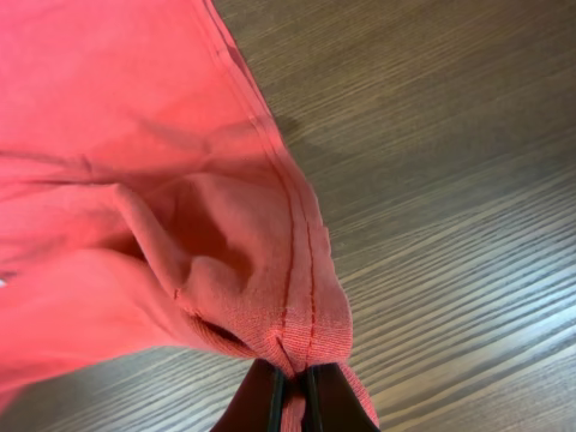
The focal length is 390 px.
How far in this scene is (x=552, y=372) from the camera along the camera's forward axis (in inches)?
12.94

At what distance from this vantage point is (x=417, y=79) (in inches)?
12.33

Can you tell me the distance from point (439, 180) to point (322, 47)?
5.74 inches

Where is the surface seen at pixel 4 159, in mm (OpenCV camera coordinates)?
(-236, -48, 330)

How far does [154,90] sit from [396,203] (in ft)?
0.717

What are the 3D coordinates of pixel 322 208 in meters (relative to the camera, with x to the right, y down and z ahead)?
(0.029, -0.007, 0.325)

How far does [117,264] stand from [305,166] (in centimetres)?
17.2

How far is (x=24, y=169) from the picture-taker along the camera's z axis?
0.330 metres

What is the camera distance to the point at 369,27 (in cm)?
31.1

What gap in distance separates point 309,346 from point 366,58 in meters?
0.284

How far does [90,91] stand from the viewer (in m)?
0.319

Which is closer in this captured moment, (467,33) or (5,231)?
(467,33)

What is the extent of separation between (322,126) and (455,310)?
193mm

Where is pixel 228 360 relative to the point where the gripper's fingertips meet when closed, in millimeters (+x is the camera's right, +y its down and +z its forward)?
(-54, 91, 245)

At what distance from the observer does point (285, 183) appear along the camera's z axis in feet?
1.047

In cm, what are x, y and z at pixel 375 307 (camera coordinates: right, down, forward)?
(7.5, 7.8, 33.1)

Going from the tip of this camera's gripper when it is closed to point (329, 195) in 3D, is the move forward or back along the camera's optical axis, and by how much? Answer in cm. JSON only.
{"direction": "forward", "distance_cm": 22.9}

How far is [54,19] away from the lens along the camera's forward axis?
0.317 meters

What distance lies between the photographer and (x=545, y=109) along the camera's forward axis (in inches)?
12.22

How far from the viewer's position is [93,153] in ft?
1.072

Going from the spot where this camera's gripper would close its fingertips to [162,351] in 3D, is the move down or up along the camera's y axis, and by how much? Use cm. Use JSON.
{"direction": "down", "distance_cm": 8.3}

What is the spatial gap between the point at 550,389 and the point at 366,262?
198 mm

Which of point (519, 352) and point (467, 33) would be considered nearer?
point (467, 33)

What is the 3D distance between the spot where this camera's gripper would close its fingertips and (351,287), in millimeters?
242
